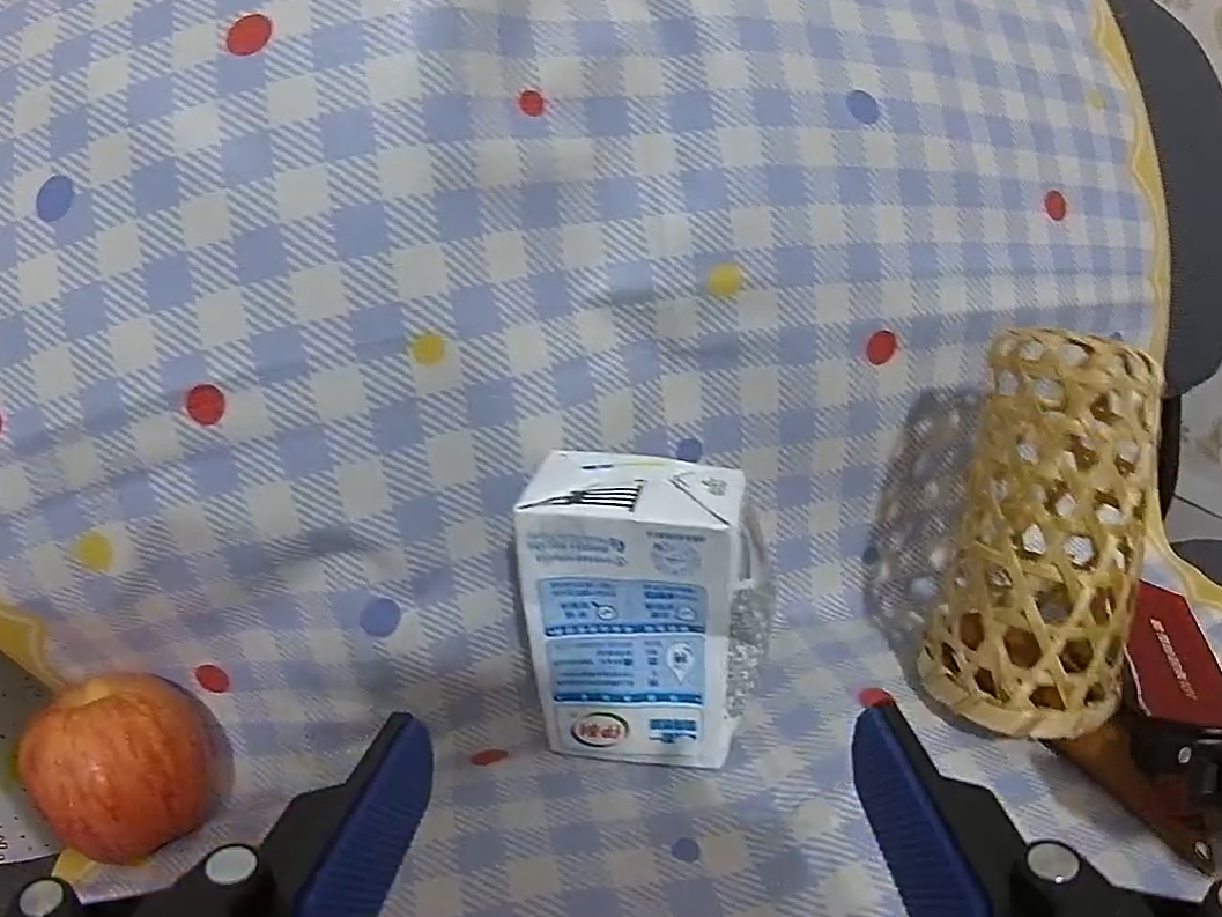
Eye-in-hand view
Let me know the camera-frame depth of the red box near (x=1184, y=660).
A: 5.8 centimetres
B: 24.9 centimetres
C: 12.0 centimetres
B
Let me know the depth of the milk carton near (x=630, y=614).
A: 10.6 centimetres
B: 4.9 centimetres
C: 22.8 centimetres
C
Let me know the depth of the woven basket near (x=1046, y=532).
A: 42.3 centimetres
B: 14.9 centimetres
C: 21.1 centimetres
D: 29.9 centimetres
C
